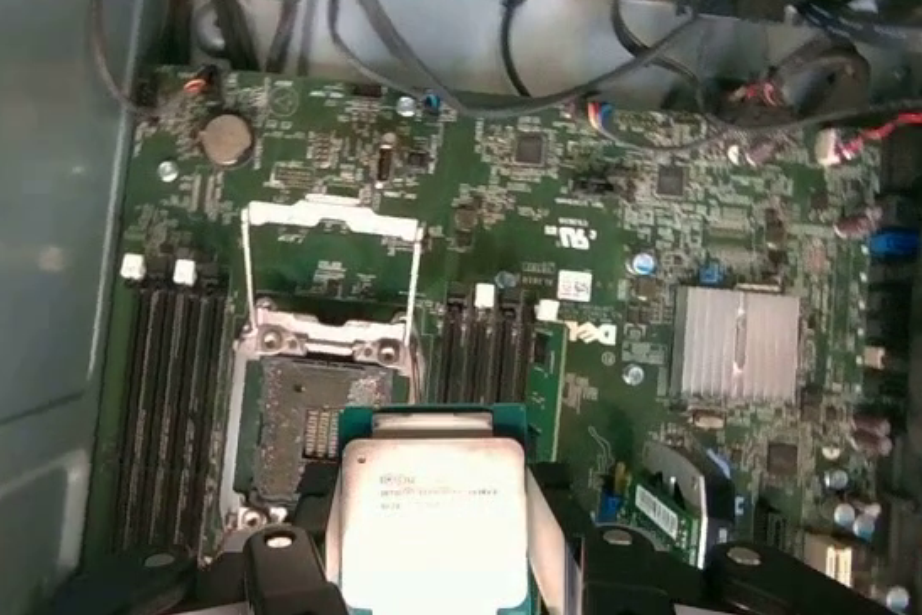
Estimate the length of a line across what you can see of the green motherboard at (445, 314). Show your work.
Real span: about 30.0 cm
Edges: (111, 310), (860, 321)
Apparent span = sqrt((860 - 111)^2 + (321 - 310)^2) = 749 px
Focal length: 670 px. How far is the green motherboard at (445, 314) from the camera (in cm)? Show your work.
Distance = focal length * real span / apparent span = 670 * 30.0 / 749 = 26.8 cm
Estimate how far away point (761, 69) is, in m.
0.271
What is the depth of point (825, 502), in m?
0.260
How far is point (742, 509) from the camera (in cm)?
24.9
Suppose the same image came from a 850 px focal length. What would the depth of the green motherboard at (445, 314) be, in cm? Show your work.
Distance = focal length * real span / apparent span = 850 * 30.0 / 749 = 34.0 cm
